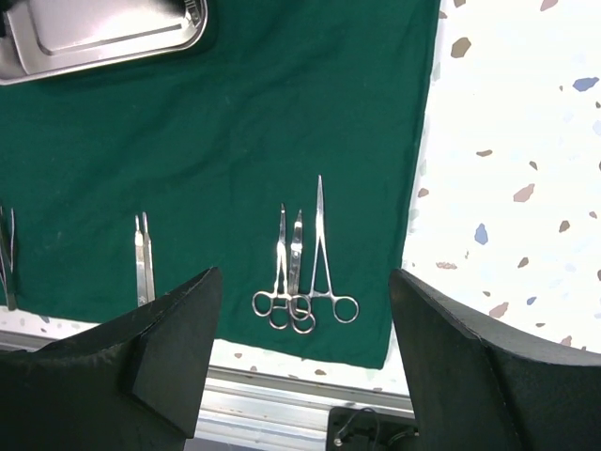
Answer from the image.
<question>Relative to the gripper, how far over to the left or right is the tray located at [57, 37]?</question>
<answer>left: 25.8 centimeters</answer>
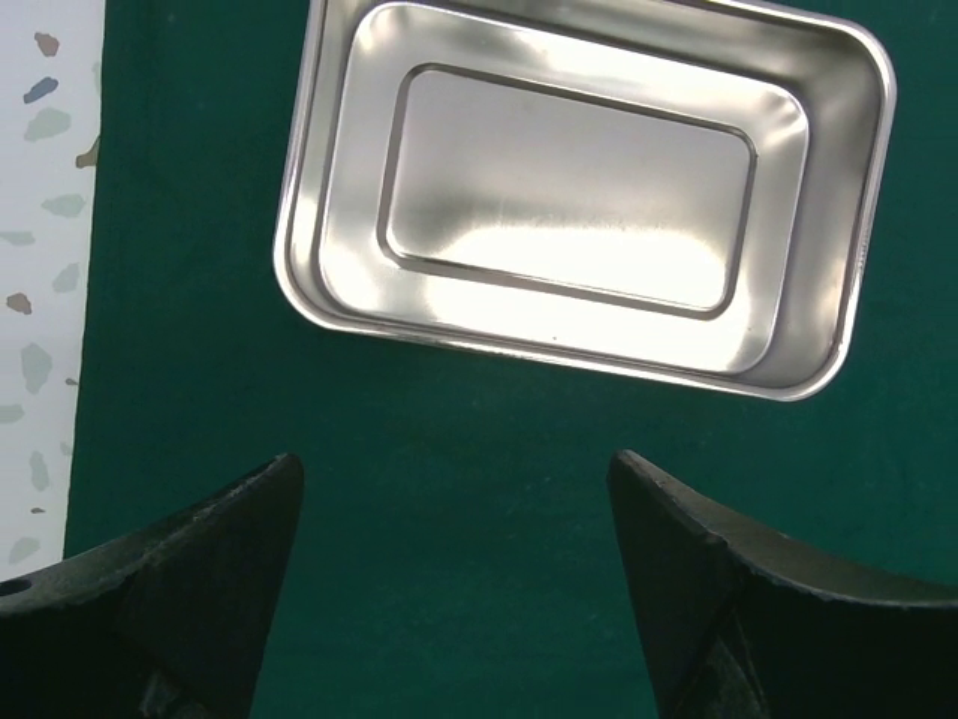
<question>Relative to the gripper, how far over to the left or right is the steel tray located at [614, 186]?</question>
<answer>right: 7.0 centimeters</answer>
